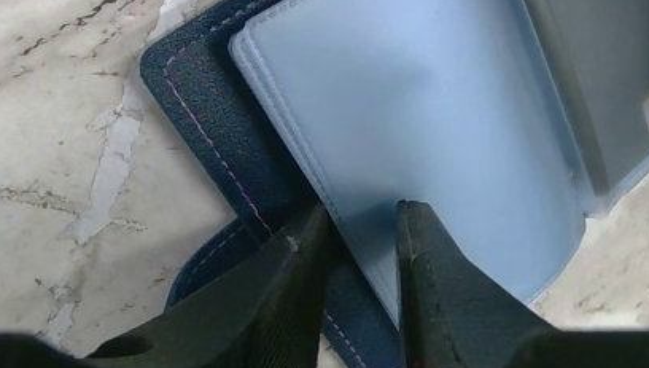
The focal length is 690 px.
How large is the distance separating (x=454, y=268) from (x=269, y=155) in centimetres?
5.7

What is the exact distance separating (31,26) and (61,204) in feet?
0.11

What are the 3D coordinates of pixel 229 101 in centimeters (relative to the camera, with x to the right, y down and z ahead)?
(-1.9, -1.7, 14.0)

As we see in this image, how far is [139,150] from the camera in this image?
14.1 centimetres

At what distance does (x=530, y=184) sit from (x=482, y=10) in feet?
0.15

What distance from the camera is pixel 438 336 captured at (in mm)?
77

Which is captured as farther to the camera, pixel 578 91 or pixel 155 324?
pixel 578 91

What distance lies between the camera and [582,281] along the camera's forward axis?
20.2 cm

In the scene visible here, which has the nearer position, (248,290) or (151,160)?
(248,290)

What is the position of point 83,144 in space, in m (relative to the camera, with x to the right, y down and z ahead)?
(-0.046, -0.008, 0.137)

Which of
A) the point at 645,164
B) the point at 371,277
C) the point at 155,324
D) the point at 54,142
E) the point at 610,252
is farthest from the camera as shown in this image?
the point at 610,252

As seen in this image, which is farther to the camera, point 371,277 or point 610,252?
point 610,252

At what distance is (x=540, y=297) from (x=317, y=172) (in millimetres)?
91

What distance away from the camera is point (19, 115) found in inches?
5.16

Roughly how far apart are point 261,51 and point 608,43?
0.09 meters

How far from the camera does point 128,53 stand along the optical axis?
0.13m

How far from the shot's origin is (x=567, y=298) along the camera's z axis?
201 mm

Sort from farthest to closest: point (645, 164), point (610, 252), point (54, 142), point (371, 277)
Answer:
point (610, 252), point (645, 164), point (371, 277), point (54, 142)

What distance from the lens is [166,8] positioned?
0.13 metres

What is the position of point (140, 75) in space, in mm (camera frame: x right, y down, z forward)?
(-35, -21, 136)

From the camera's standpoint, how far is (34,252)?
140mm

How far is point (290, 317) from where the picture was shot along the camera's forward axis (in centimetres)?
9.6

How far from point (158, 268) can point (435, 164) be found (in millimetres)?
63
